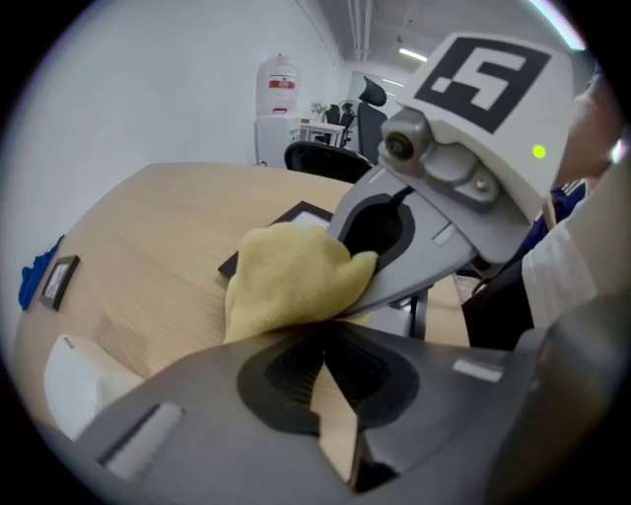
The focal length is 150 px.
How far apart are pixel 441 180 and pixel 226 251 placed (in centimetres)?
20.7

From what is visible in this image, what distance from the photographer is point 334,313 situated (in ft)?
0.320

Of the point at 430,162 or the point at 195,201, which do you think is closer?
the point at 430,162

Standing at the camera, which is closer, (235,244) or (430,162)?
(430,162)

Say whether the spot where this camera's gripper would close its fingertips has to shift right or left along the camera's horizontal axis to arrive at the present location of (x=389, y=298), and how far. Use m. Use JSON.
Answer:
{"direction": "right", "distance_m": 0.041}

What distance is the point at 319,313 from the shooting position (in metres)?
0.095

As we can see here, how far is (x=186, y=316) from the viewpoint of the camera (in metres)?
0.106

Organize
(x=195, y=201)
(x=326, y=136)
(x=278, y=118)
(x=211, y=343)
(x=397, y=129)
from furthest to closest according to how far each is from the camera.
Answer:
(x=326, y=136) > (x=278, y=118) > (x=195, y=201) > (x=211, y=343) > (x=397, y=129)

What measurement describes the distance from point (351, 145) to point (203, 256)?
3.571 metres

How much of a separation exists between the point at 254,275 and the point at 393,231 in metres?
0.118

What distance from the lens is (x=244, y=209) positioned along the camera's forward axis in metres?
0.215

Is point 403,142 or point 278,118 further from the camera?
point 278,118

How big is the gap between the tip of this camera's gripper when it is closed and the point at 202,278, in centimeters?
13.3

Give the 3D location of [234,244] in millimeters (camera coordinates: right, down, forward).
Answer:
(-101, -11, 169)

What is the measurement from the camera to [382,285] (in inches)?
3.80

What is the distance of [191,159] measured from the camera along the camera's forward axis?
1.882ft

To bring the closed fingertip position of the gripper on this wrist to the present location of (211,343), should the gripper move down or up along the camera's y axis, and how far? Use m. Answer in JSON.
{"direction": "down", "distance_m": 0.022}

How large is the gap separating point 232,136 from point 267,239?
1155mm

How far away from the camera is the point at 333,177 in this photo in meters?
0.585

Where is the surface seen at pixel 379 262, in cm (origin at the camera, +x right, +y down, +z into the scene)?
(4.4, 0.7, 10.1)

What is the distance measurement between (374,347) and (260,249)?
3.42 inches

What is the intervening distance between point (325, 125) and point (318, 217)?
2058 mm

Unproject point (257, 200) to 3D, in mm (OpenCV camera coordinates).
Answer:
(-99, -88, 234)

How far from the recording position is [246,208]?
0.217 meters

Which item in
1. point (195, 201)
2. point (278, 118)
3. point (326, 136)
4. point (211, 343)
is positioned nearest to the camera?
point (211, 343)

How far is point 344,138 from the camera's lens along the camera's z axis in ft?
8.190

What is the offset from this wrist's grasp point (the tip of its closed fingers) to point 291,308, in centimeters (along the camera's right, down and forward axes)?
(-2.4, -1.9, -2.0)
